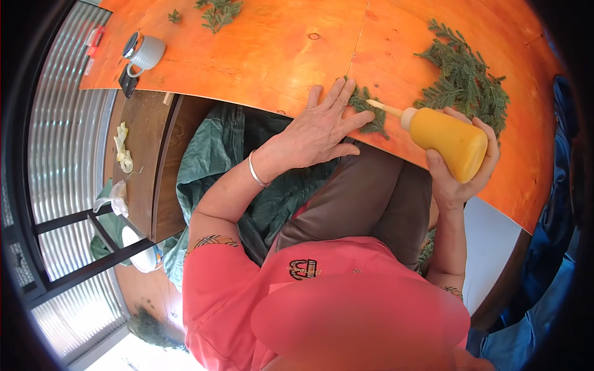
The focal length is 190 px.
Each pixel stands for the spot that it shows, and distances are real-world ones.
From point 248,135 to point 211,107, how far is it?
21.2cm

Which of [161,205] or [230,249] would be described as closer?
[230,249]

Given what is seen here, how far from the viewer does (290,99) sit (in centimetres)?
30.4

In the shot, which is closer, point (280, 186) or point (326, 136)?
point (326, 136)

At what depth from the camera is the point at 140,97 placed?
410 mm

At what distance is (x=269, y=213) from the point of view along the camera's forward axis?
2.150ft

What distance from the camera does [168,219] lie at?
1.624 ft

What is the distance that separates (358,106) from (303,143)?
0.111 m

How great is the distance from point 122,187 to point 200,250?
0.481m

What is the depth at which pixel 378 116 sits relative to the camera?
0.893 feet

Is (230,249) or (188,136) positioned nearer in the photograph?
(230,249)

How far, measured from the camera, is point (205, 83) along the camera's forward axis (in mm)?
331

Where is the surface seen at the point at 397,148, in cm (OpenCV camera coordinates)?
(17.2, -5.4, 28.1)

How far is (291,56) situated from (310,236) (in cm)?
37.1

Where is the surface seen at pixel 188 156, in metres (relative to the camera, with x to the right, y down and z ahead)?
(-0.279, -0.066, 0.447)

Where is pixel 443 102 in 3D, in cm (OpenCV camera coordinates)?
(25.1, -13.3, 22.6)

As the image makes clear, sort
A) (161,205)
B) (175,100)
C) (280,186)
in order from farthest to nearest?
(280,186)
(161,205)
(175,100)

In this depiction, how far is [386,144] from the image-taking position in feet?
0.933

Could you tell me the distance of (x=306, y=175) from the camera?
2.299 ft

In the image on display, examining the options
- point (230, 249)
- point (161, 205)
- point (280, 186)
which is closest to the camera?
point (230, 249)

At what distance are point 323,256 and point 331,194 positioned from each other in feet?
0.501

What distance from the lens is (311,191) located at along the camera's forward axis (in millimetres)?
633

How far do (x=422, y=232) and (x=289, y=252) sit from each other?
0.321 metres
